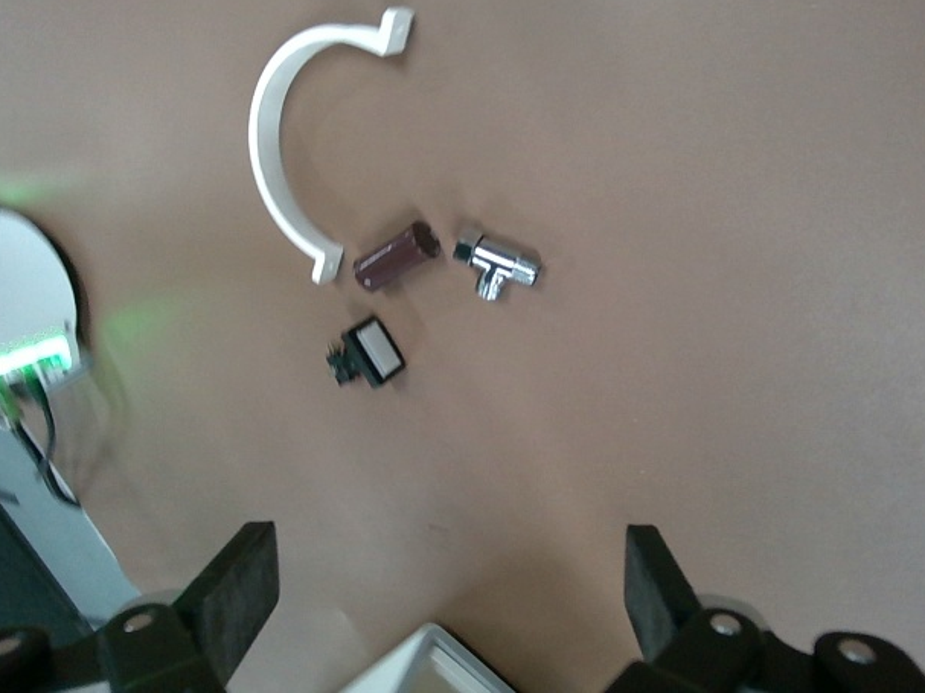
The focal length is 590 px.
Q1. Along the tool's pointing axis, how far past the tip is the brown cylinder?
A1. Roughly 26.1 cm

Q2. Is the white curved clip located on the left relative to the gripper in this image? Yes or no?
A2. Yes

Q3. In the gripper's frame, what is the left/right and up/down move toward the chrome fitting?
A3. Right: 1.7 cm; up: 8.9 cm

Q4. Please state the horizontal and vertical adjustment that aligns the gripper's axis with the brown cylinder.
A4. Left: 5.5 cm; up: 9.4 cm

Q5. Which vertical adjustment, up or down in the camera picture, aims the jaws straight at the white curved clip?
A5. Up

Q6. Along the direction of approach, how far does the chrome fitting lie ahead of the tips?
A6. Roughly 24.0 cm

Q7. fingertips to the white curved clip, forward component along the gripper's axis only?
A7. Roughly 28.8 cm

